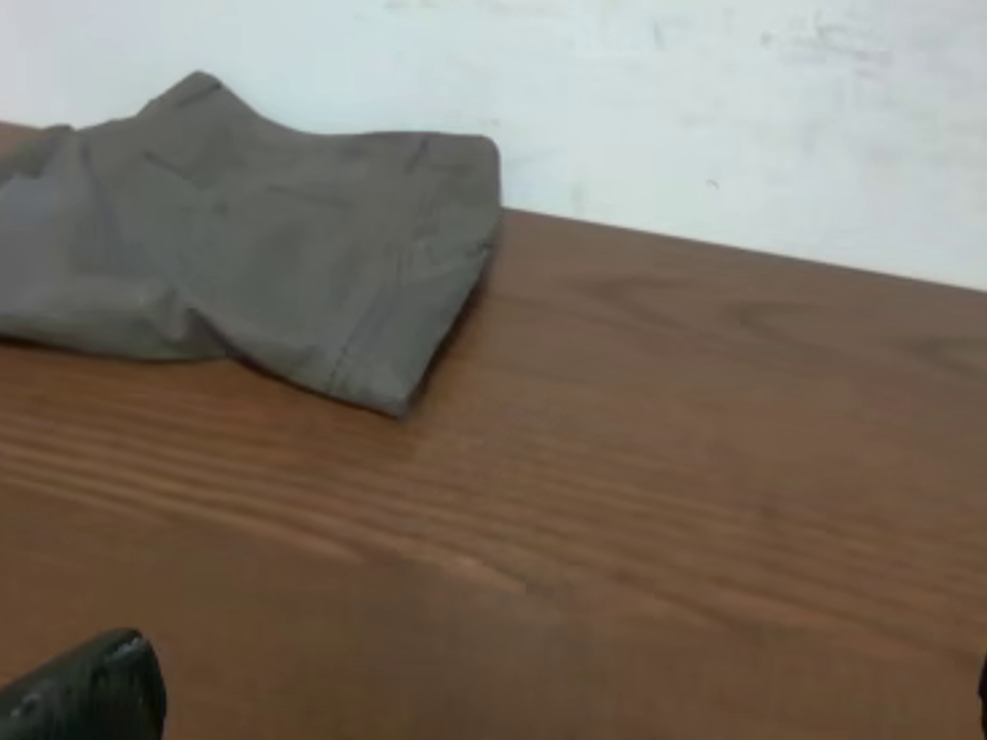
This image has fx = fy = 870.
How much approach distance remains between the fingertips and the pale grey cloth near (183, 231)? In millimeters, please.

About 377 millimeters.

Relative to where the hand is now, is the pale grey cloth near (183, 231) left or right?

Left for the pale grey cloth near (183, 231).

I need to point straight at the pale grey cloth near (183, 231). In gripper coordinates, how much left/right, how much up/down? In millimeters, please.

It's 209 millimeters to the left and 68 millimeters down in the gripper's frame.

